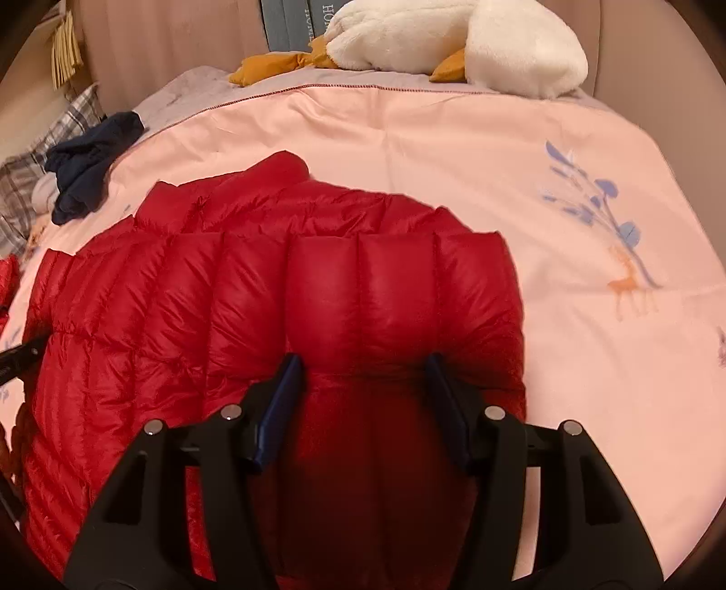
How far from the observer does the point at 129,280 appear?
4.91 inches

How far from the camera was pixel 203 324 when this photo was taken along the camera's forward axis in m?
0.114

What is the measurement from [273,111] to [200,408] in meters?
0.367

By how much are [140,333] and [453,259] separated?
0.162 meters

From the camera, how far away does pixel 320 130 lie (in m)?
0.314

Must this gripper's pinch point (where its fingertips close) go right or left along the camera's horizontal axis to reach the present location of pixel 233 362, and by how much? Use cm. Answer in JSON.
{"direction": "left", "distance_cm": 5.7}

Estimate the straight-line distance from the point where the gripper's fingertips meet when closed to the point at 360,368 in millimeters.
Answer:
26

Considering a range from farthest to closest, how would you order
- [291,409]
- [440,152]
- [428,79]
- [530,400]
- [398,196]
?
1. [428,79]
2. [440,152]
3. [398,196]
4. [530,400]
5. [291,409]

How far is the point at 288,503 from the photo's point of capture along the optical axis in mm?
74

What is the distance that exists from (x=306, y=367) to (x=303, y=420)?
2.2 centimetres

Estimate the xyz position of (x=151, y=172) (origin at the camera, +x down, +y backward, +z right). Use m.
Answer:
(-0.205, -0.354, -0.375)

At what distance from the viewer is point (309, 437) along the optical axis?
3.53 inches

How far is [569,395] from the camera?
11.3 centimetres

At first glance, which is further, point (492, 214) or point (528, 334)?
point (492, 214)

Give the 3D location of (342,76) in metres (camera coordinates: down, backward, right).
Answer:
(-0.327, -0.338, -0.031)

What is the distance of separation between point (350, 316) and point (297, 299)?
0.024 m

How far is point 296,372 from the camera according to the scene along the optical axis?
9.8 cm

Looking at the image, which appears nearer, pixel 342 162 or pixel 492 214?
pixel 492 214

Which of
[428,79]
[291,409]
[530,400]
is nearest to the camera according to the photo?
[291,409]

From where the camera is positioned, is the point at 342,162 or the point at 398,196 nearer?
the point at 398,196

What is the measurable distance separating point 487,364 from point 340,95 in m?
0.355

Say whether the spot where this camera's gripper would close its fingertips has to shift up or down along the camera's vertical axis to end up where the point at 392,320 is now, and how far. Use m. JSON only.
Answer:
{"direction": "up", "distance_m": 0.024}

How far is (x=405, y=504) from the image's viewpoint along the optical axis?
73mm

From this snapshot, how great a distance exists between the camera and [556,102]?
0.281m

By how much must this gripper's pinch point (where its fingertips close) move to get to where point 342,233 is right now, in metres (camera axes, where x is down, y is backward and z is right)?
(-0.067, -0.024, -0.012)

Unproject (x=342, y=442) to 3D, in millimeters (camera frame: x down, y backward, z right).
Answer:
(55, -88, -7)
